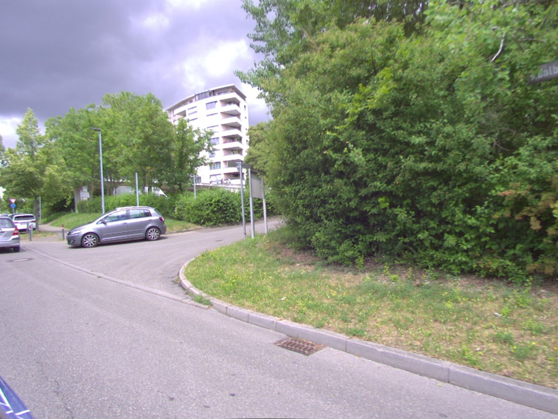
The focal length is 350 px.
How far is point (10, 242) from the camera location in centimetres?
1319

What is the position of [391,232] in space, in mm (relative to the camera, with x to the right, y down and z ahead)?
(2006, 390, 6238)

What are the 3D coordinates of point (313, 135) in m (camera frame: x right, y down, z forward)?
(0.60, -1.27, 6.17)

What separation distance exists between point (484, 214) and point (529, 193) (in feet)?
3.26

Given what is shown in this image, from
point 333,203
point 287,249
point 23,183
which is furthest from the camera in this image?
point 23,183

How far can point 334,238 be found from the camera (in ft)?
22.6

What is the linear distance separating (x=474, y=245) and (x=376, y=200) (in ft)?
6.16

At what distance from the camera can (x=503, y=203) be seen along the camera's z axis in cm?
502

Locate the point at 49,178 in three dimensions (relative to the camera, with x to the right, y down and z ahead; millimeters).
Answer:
(-14531, -1900, 21672)

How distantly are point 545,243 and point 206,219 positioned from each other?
56.3 feet

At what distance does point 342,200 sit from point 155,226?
11.7m

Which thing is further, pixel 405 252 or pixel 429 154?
pixel 405 252

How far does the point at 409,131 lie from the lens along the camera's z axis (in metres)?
5.56

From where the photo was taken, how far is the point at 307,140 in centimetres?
676

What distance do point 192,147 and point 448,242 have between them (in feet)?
59.0

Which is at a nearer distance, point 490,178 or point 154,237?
point 490,178

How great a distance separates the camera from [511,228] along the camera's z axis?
5207 millimetres

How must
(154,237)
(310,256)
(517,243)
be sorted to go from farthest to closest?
(154,237), (310,256), (517,243)

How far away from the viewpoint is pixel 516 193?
15.3 ft

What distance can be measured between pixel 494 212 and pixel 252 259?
16.6 feet

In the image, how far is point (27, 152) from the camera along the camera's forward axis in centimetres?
2252

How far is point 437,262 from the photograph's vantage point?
5.76 m

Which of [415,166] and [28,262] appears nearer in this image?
[415,166]
